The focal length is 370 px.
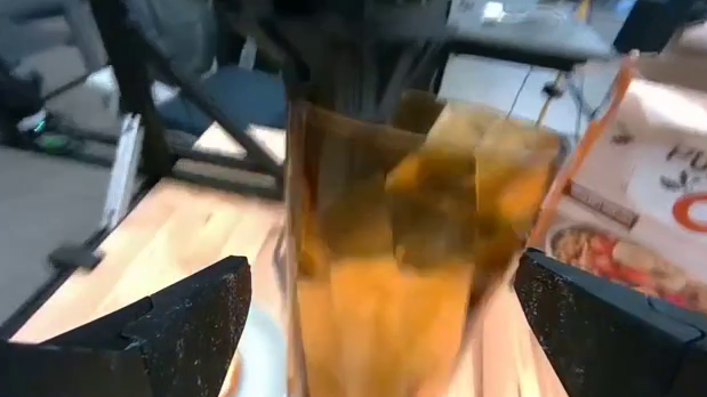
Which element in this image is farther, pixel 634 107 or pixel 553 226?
pixel 553 226

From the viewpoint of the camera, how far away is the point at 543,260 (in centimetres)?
9.4

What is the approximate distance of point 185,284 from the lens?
8.1 centimetres

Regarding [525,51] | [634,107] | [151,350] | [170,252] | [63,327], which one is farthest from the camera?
[525,51]

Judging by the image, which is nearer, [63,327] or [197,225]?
[63,327]

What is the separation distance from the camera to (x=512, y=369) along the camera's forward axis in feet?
1.305

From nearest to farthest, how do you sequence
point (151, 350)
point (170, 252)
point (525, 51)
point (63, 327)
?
point (151, 350)
point (63, 327)
point (170, 252)
point (525, 51)

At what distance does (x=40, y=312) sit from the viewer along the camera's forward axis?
397mm

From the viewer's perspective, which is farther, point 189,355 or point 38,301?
point 38,301

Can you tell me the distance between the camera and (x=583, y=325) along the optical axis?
79mm

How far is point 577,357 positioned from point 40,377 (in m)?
0.096

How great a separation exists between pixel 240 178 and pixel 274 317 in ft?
0.799

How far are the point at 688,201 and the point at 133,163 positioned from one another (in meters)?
0.606

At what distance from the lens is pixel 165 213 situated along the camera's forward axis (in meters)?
0.523

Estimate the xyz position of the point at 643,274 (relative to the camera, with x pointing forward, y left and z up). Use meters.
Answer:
(0.344, -0.273, -0.072)

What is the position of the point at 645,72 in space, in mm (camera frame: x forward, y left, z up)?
(296, -237, 102)

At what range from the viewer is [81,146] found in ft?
1.966

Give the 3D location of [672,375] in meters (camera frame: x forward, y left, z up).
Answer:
(0.060, -0.052, -0.029)

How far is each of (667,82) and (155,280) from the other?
54.2 cm

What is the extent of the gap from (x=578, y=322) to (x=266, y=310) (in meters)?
0.356

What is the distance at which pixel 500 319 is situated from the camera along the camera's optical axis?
44.3 centimetres

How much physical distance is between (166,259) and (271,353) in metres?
0.198

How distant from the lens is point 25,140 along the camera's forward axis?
581mm
